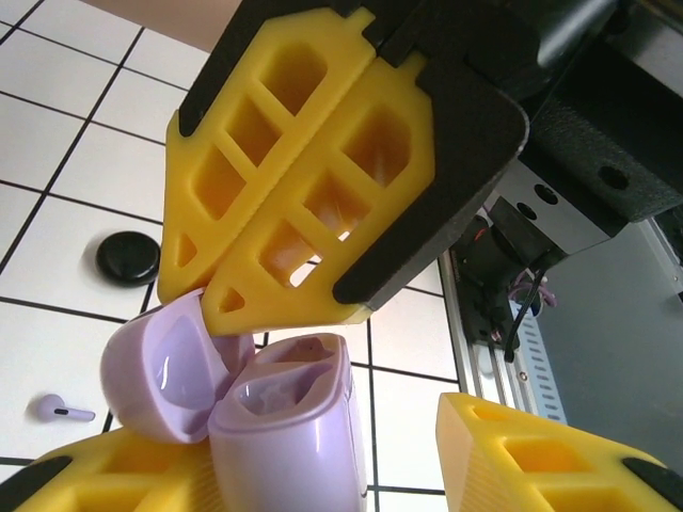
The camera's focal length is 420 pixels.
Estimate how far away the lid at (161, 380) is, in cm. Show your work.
Actual span ≈ 2.3 cm
Opposite edges: (134, 429), (201, 313)
Span in the image = √((201 - 134)² + (429 - 313)²) = 134 px
Distance = focal length · actual span / span in the image = 420 · 2.3 / 134 = 7.2 cm
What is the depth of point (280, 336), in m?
0.361
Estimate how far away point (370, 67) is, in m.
0.066
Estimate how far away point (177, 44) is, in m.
0.531
